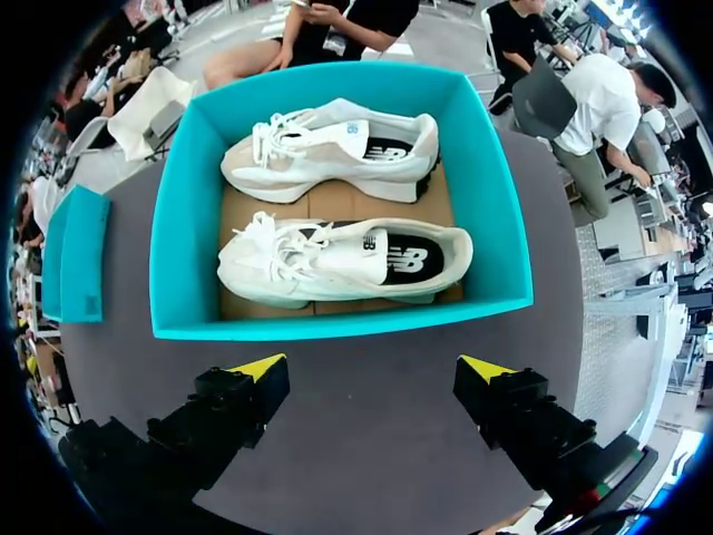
Give me the range from the camera to the spot at column 348, row 98. [inches] 10.1
distance from camera to the spot at column 345, row 434 (inches)? 11.3
Tell me how far into the scene the spot at column 406, row 146 sits, measured from the camera. [inches] 10.9
